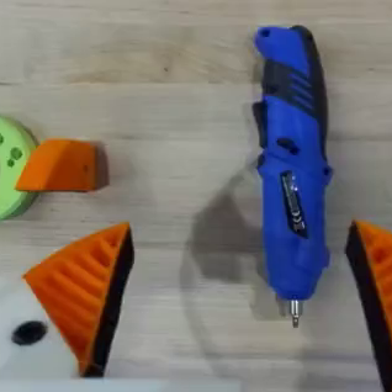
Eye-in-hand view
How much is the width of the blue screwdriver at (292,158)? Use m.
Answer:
0.053
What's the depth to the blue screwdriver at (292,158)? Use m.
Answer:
0.323
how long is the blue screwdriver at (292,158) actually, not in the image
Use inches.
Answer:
7.9
